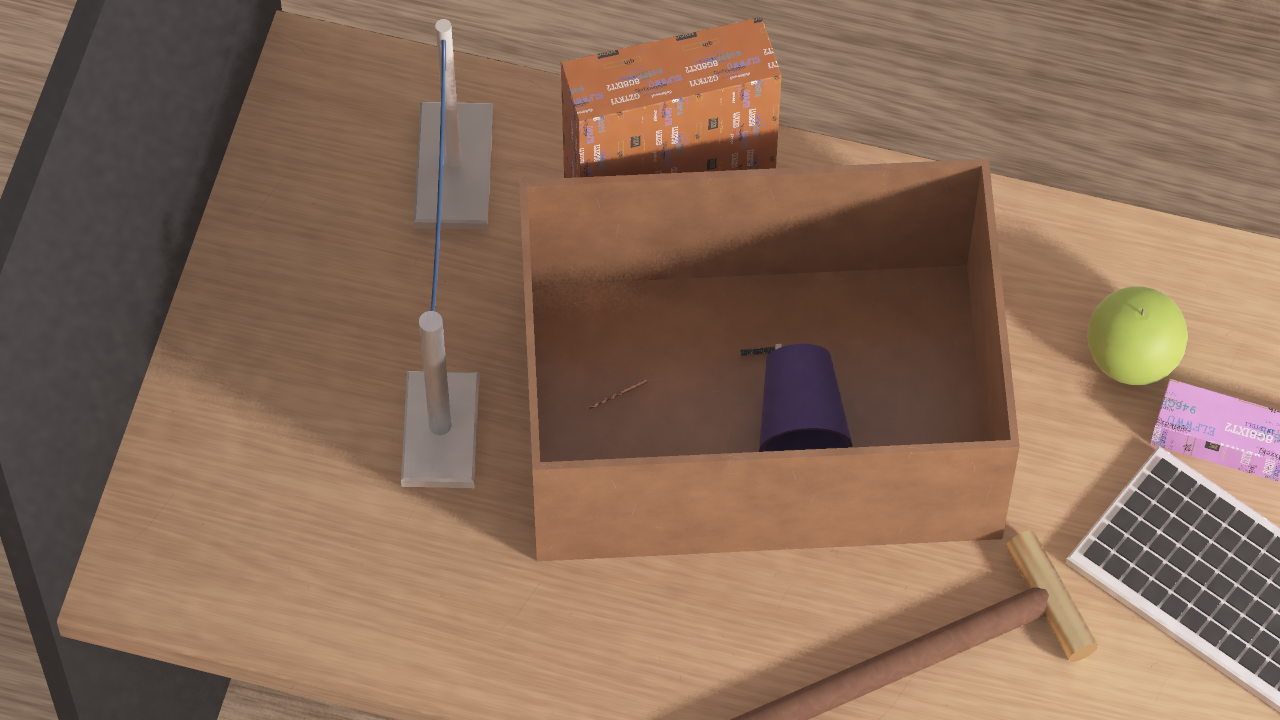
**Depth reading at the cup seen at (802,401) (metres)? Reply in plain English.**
It's roughly 3.37 metres from the lens.

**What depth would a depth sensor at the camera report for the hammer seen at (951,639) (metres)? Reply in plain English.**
That's 3.33 metres.

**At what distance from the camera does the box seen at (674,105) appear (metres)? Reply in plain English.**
I'd say 3.33 metres.

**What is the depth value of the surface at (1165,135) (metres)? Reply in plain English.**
Its depth is about 4.40 metres.

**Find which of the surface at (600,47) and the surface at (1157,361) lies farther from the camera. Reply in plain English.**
My answer is the surface at (600,47).

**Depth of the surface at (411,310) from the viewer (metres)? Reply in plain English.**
Roughly 3.49 metres from the viewpoint.

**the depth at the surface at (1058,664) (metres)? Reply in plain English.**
I'd estimate 3.34 metres.

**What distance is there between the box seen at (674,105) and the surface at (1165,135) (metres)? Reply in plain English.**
Somewhere around 1.20 metres.

